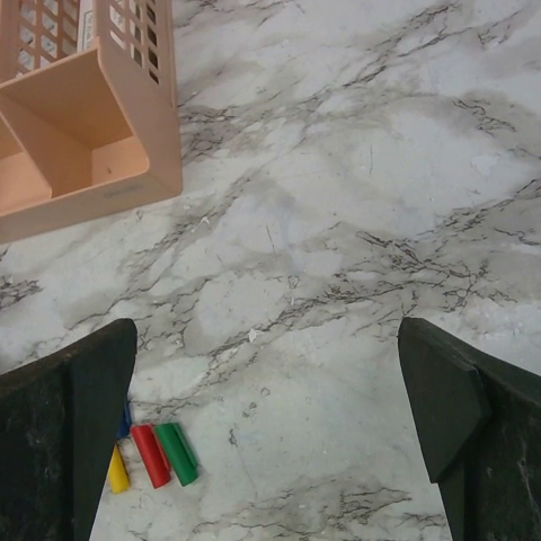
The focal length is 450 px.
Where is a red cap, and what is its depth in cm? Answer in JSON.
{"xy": [150, 454], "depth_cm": 28.5}
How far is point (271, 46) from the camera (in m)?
0.332
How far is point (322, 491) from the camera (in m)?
0.256
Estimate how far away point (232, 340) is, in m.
0.293
